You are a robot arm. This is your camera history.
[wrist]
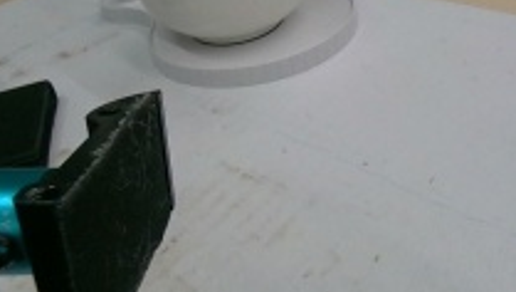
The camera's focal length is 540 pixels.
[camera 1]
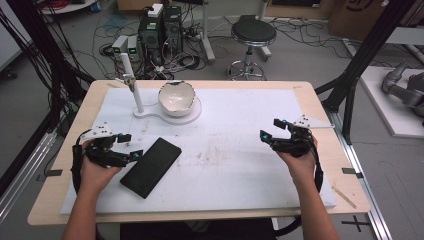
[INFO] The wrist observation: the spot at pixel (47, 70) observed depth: 46.1 centimetres
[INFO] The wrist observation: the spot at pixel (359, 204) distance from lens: 27.0 centimetres
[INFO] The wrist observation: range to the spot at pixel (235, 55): 39.3 centimetres
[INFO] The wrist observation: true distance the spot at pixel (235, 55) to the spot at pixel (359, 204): 16.9 centimetres
